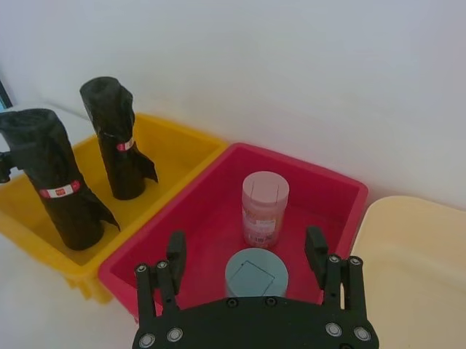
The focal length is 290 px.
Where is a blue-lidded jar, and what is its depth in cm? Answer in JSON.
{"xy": [257, 275], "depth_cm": 22.1}
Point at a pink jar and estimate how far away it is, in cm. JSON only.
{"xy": [263, 206], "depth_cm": 29.0}
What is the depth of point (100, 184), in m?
0.414
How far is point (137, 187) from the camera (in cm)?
39.3
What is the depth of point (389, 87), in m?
0.275
